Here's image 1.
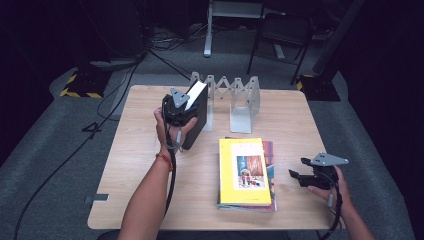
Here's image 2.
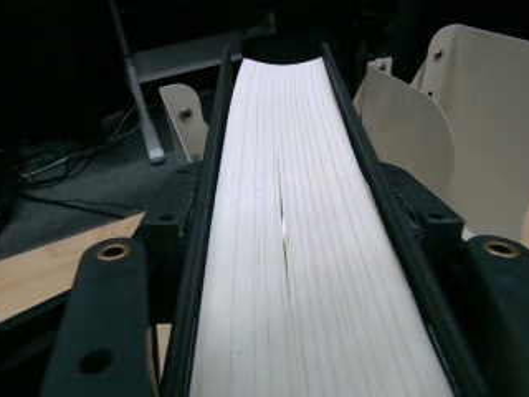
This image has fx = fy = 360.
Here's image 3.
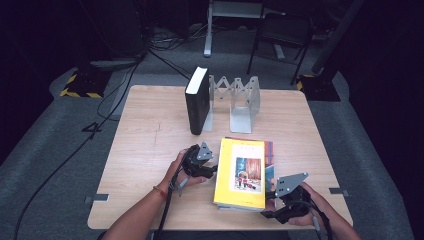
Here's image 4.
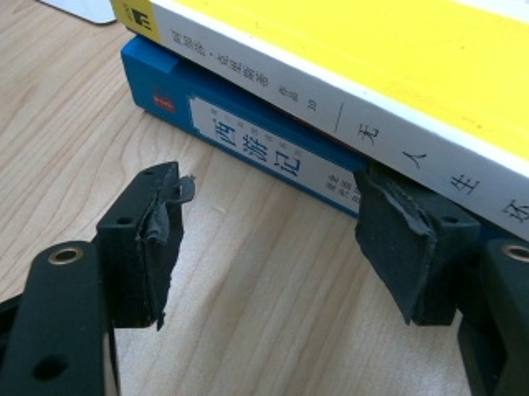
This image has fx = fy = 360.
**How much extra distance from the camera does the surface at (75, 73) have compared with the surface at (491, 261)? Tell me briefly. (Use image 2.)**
Depth difference is 1.32 metres.

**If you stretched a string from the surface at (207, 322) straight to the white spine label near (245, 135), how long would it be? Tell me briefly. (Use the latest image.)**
approx 0.07 metres

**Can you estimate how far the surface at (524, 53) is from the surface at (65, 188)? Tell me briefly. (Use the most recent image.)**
roughly 0.16 metres

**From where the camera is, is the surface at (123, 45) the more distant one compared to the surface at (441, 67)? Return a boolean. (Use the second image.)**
true

